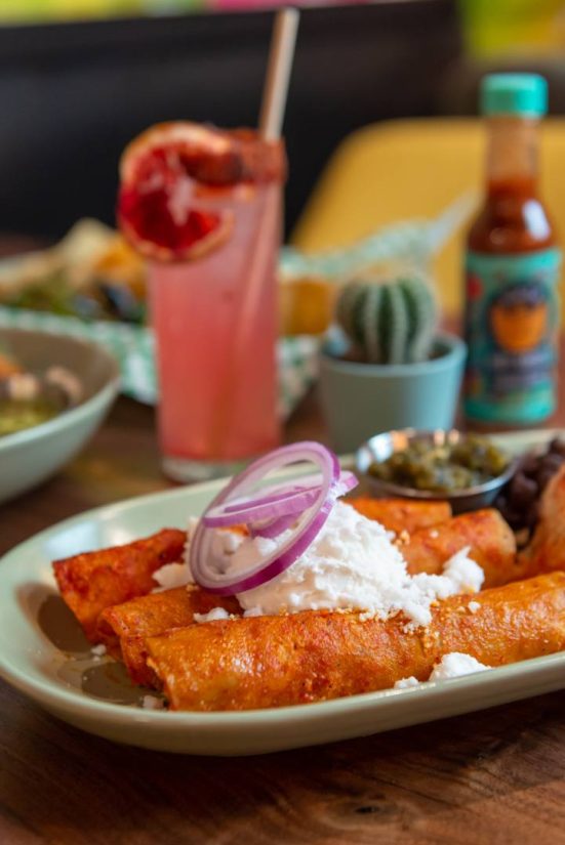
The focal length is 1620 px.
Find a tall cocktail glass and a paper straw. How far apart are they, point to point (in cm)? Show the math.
Tall cocktail glass: pixel (207, 287), depth ≈ 70.1 cm
Paper straw: pixel (266, 223), depth ≈ 69.3 cm
Gap across the image ≈ 3.7 cm
Depth gap = 70.1 - 69.3 = 0.8 cm
Distance = √(gap across the image² + depth gap²) = √(3.7² + 0.8²) = 3.8 cm
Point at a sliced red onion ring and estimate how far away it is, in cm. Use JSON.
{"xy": [294, 539], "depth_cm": 53.4}
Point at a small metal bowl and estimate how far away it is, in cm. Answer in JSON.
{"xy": [431, 438], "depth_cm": 67.3}
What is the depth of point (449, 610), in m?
0.531
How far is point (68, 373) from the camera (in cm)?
78.2
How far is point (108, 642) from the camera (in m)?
0.550
